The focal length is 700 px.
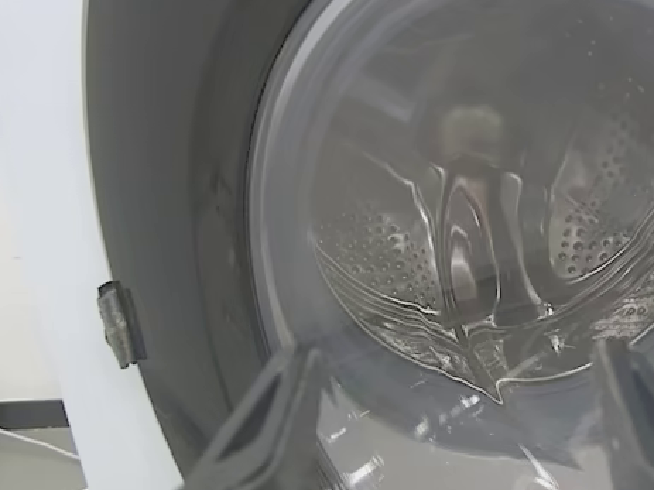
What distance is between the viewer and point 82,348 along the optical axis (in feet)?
1.491

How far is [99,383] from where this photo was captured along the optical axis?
461 millimetres

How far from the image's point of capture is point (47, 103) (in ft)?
1.345

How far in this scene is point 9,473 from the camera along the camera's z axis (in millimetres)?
1099

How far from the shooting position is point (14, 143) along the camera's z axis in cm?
42.1

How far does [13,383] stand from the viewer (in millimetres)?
1181

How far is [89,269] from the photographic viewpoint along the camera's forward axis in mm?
435

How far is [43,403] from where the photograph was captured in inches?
46.66
